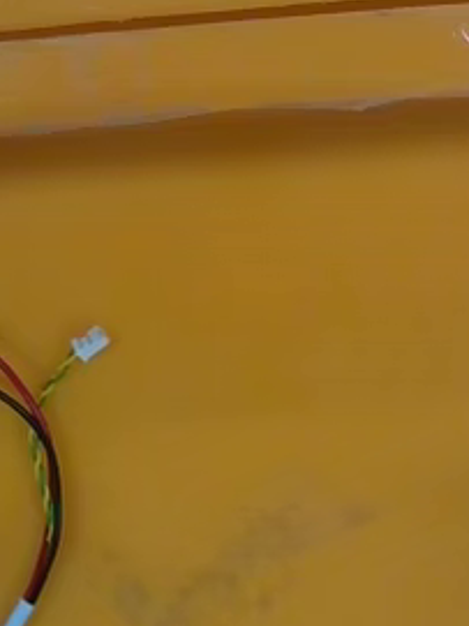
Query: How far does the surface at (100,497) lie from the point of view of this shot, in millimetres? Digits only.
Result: 248
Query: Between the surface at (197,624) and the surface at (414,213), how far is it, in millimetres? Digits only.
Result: 129
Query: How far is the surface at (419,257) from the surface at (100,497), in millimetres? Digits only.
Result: 106
